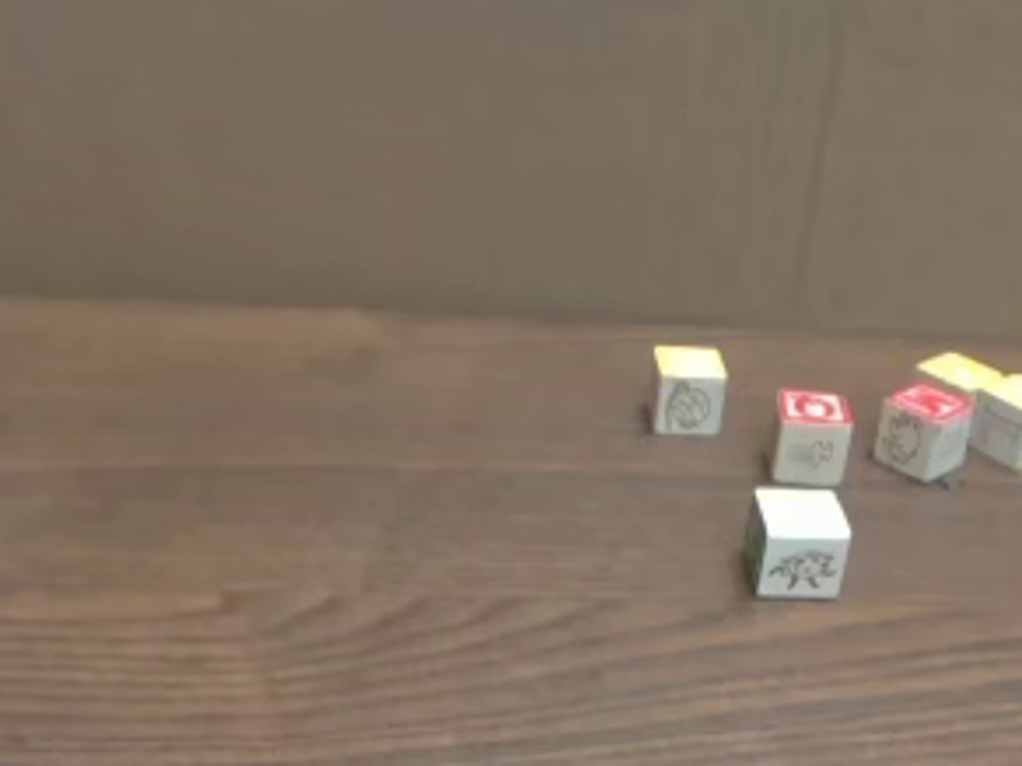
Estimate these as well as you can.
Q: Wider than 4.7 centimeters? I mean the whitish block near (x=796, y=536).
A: Nope.
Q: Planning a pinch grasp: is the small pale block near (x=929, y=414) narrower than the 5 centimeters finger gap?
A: Yep.
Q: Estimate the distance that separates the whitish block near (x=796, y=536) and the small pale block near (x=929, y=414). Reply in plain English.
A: Going straight from the whitish block near (x=796, y=536) to the small pale block near (x=929, y=414) covers 12.5 centimeters.
